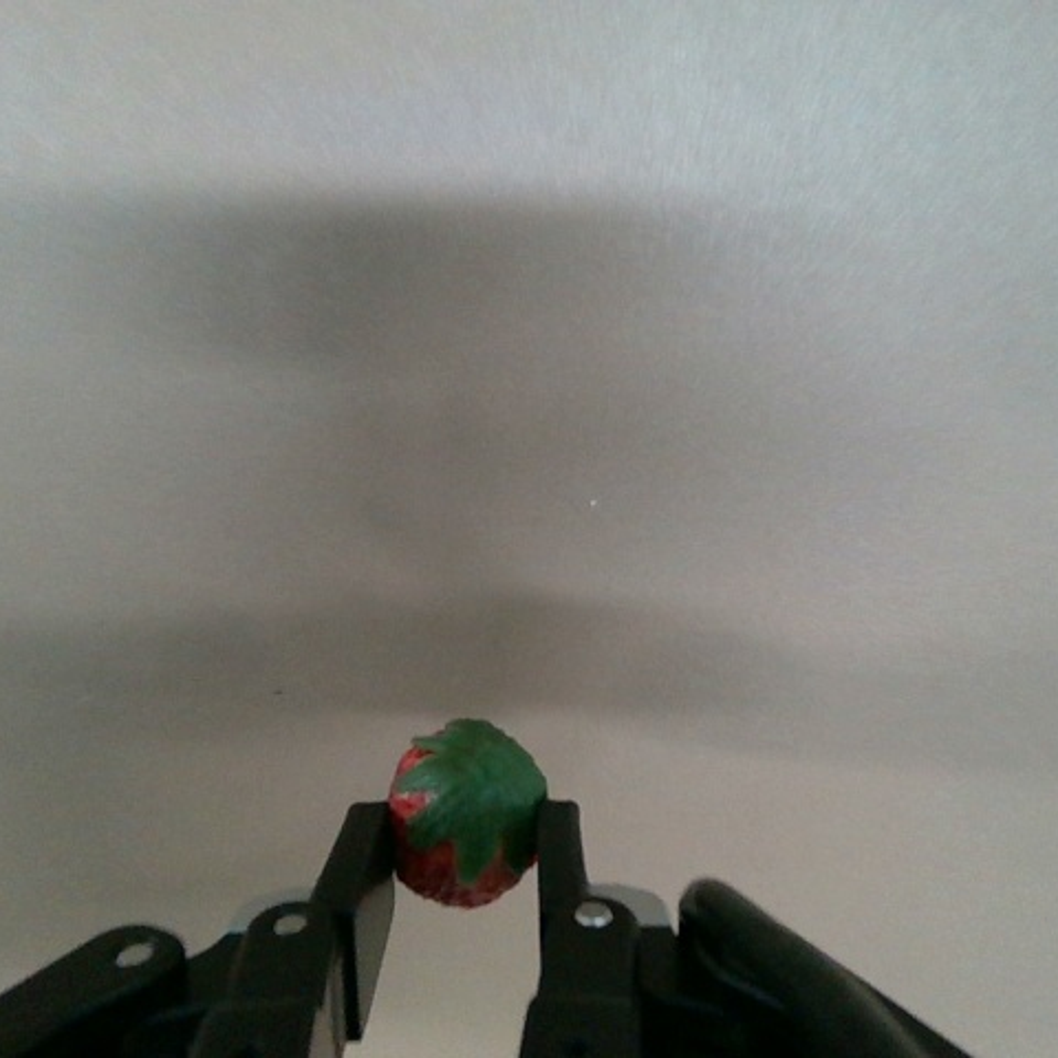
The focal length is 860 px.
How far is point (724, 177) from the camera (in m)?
0.179
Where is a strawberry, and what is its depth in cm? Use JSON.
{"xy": [463, 792], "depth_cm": 15.1}
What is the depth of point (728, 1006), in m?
0.102
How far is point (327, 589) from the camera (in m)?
0.222
